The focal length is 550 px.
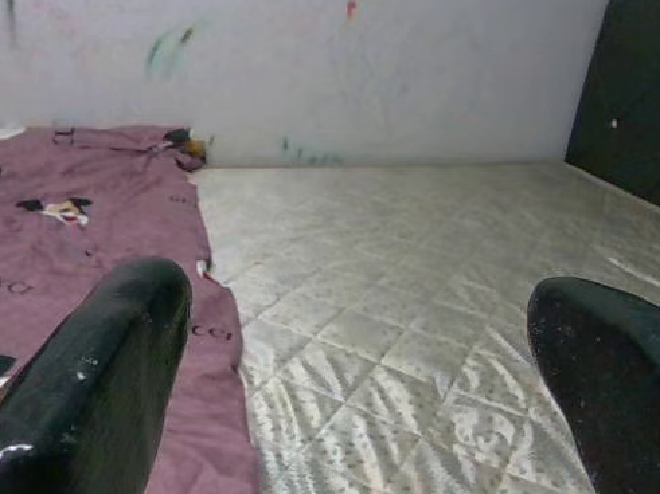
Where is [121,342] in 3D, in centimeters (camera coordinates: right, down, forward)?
(-2.7, 1.2, 7.1)

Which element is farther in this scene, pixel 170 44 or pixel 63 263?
pixel 170 44

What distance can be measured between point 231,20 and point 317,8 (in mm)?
200

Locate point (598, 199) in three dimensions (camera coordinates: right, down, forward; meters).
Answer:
(0.665, -0.118, 1.363)

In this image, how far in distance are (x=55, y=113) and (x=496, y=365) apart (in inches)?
41.33

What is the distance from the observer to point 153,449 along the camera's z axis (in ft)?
0.284

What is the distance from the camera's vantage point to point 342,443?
586mm

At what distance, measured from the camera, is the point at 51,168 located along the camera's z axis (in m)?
1.097

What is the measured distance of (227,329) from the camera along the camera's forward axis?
0.732m

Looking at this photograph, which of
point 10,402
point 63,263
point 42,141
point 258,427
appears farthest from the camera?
point 42,141

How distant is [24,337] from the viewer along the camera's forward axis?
67.9 cm

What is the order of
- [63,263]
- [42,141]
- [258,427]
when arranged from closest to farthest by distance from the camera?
[258,427]
[63,263]
[42,141]

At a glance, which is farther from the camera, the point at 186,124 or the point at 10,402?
the point at 186,124

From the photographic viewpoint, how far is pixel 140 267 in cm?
9.2

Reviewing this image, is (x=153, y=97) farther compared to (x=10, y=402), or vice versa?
(x=153, y=97)

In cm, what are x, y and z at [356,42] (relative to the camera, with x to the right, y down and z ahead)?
(6.4, -49.3, 133.1)

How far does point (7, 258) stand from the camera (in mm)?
830

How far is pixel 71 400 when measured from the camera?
6.1cm

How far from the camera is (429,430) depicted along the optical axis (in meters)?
0.613

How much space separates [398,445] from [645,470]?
0.555m

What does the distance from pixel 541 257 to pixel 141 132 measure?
35.18 inches

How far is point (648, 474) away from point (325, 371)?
2.086ft

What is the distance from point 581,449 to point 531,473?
1.813 ft
